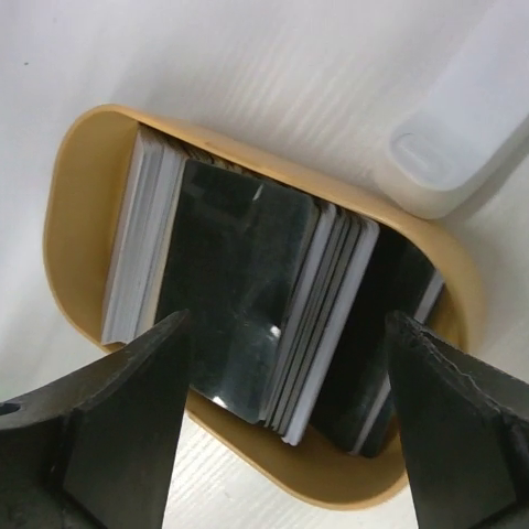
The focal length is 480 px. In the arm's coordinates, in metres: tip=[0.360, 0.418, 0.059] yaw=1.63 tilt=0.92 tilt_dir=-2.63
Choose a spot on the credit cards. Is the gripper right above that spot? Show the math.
Credit cards: pixel (237, 277)
Going straight down, the gripper lands at: (305, 313)
Offset right in the picture ≈ -0.024 m
Offset up in the picture ≈ 0.010 m
Picture right, in the arm's axes = (cos(yaw), sin(yaw)) = (cos(1.63), sin(1.63)) = (-0.059, 0.998)
Picture up, in the arm's axes = (-sin(yaw), cos(yaw)) = (-0.998, -0.059)
Move = offset right * picture right + offset up * picture up = -0.024 * (-0.059, 0.998) + 0.010 * (-0.998, -0.059) = (-0.009, -0.025) m
Target = tip + move = (0.360, 0.418) + (-0.009, -0.025) = (0.351, 0.393) m
Length of the move = sqrt((-0.009)^2 + (-0.025)^2) = 0.027 m
Lined up (within 0.02 m)? 0.027 >= 0.02, so no
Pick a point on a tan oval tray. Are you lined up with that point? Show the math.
Tan oval tray: pixel (82, 220)
Going straight down, the gripper lands at: (305, 313)
Offset right in the picture ≈ -0.126 m
Offset up in the picture ≈ 0.031 m
Picture right, in the arm's axes = (cos(yaw), sin(yaw)) = (cos(1.63), sin(1.63)) = (-0.059, 0.998)
Picture up, in the arm's axes = (-sin(yaw), cos(yaw)) = (-0.998, -0.059)
Move = offset right * picture right + offset up * picture up = -0.126 * (-0.059, 0.998) + 0.031 * (-0.998, -0.059) = (-0.024, -0.128) m
Target = tip + move = (0.360, 0.418) + (-0.024, -0.128) = (0.336, 0.290) m
Length of the move = sqrt((-0.024)^2 + (-0.128)^2) = 0.130 m
Lined up (within 0.02 m)? 0.130 >= 0.02, so no
